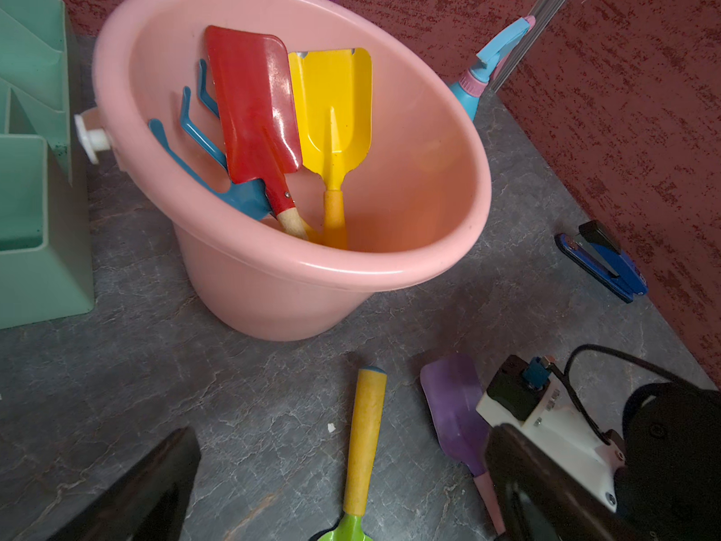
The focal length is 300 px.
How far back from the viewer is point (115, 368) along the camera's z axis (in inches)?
8.66

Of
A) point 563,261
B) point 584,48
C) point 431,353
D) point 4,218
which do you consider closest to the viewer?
point 4,218

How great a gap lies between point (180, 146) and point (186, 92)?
3.2 centimetres

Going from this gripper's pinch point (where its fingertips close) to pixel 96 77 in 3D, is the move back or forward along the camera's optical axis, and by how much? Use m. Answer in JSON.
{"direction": "forward", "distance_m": 0.019}

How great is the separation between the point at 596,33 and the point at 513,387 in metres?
0.708

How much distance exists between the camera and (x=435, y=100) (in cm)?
22.6

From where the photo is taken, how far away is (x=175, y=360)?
9.39 inches

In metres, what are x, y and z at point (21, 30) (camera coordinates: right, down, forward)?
(-0.303, -0.201, 0.252)

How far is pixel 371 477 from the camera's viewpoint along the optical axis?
10.26 inches

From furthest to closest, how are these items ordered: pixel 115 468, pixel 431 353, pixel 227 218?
pixel 431 353
pixel 115 468
pixel 227 218

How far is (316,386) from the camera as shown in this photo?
0.904 ft

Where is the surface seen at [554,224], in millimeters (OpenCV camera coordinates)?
(354, -80, 579)

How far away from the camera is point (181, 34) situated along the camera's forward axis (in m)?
0.174

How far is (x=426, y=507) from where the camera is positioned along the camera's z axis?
26.8cm

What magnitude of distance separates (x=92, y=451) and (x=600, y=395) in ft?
1.789

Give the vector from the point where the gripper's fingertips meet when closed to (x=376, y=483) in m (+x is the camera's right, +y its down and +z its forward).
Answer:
(0.019, 0.120, 0.165)

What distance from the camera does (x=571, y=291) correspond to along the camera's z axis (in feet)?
1.648

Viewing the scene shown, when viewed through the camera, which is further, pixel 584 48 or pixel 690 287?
pixel 584 48

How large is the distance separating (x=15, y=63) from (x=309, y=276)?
38.2 centimetres

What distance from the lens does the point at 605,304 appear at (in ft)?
1.716

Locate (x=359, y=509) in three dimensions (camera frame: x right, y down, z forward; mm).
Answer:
(-2, 169, 232)

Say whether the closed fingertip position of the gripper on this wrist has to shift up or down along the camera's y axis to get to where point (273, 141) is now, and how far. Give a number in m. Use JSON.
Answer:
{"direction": "up", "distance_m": 0.142}

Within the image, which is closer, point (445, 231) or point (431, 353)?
point (445, 231)

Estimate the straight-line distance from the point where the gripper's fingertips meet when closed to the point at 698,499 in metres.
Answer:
0.171

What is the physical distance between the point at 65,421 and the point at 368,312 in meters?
0.257

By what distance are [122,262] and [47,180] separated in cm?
9.2

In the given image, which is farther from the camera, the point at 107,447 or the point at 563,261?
the point at 563,261
